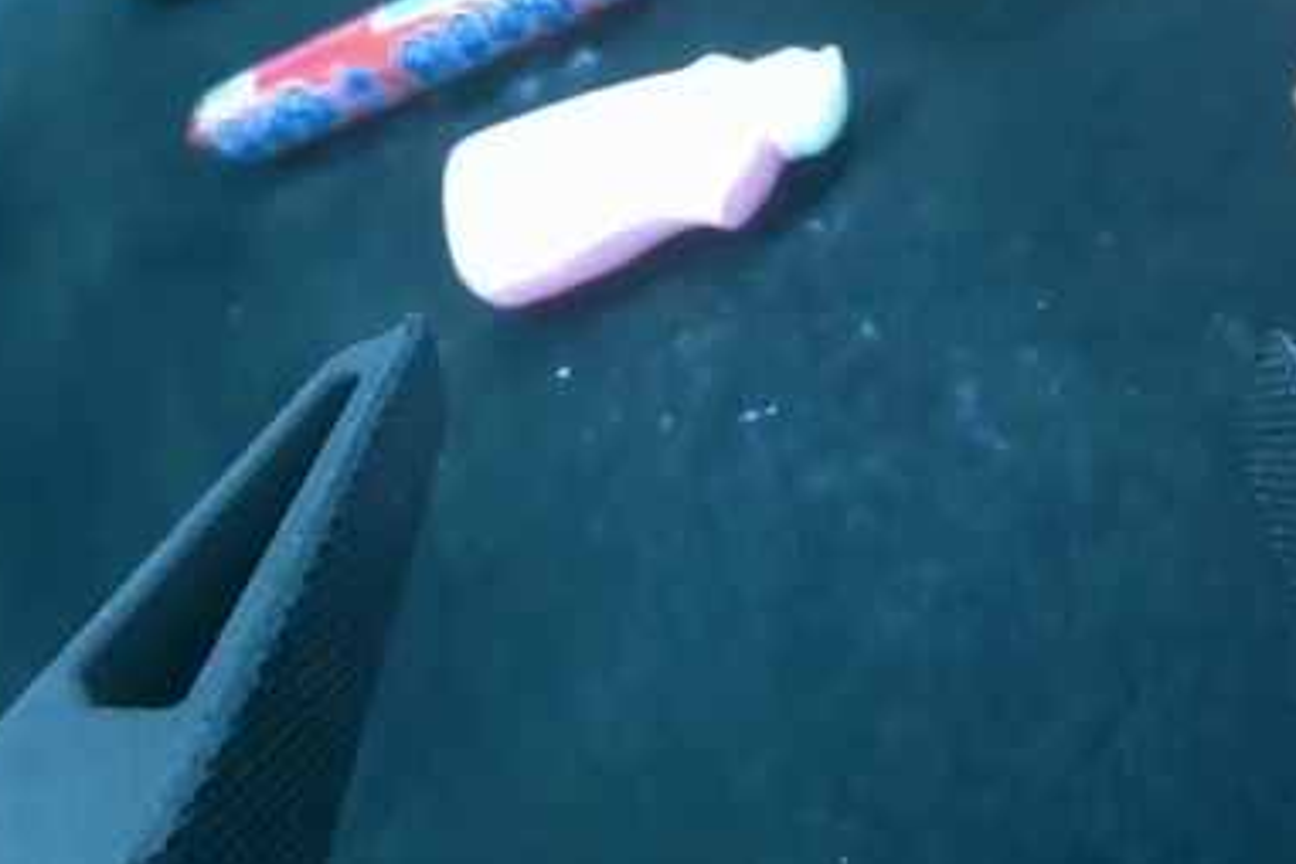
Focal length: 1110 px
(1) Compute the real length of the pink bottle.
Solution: 121 millimeters
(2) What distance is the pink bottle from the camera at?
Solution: 306 millimeters
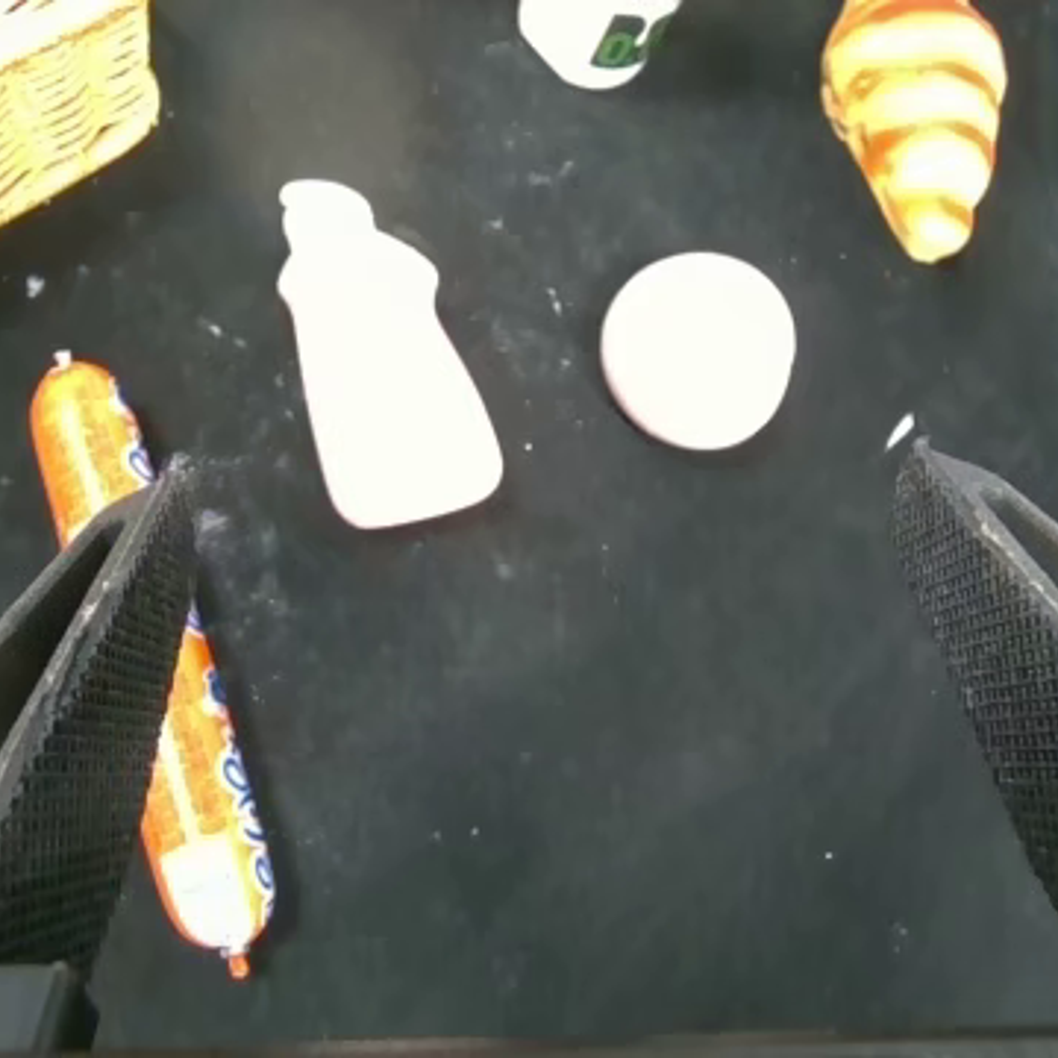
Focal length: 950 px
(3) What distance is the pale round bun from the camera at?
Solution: 323 millimeters
